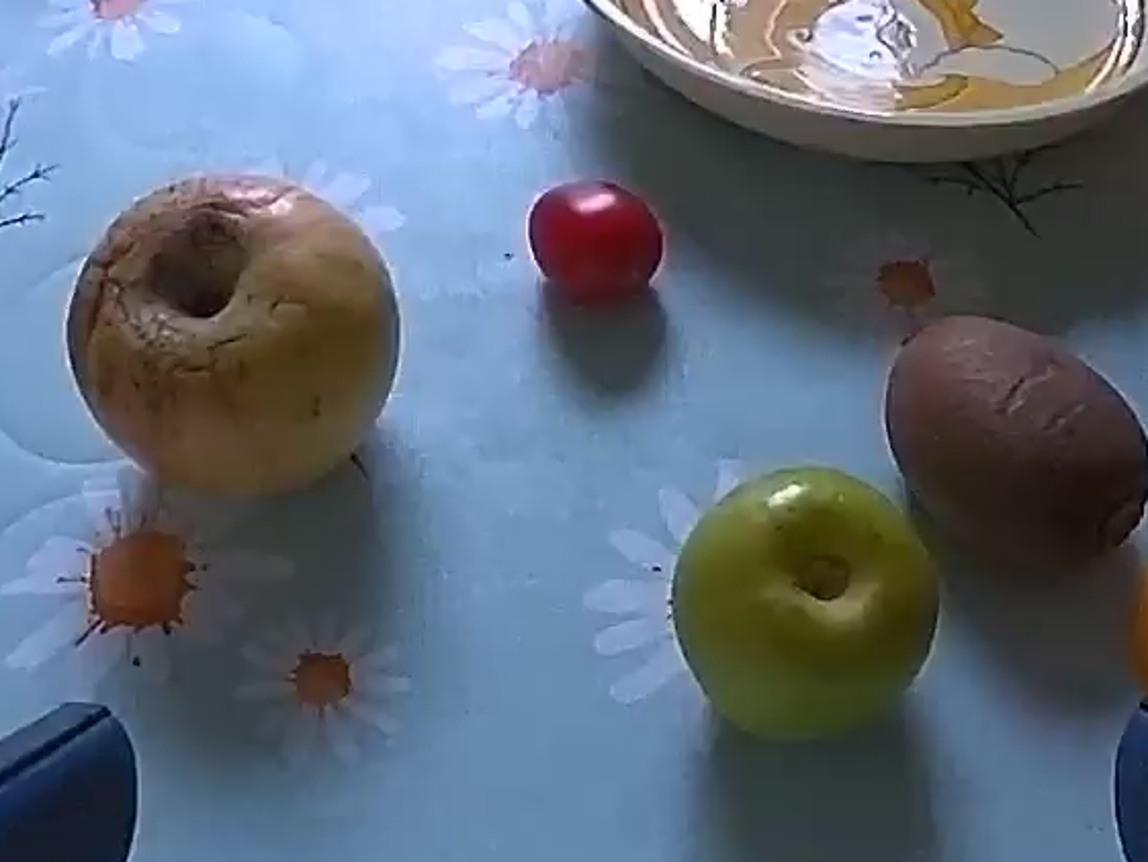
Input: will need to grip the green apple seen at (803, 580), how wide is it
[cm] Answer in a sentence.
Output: To grasp the green apple seen at (803, 580), the gripper must open about 4.9 centimetres.
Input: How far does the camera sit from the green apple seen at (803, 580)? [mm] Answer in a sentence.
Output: From where the picture was taken, the green apple seen at (803, 580) is about 281 millimetres away.
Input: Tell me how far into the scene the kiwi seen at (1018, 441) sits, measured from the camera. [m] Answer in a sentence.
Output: From the viewpoint of this photo, the kiwi seen at (1018, 441) is 0.309 metres away.
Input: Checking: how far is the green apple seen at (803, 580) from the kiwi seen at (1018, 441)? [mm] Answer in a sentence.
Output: The distance of the green apple seen at (803, 580) from the kiwi seen at (1018, 441) is about 61 millimetres.
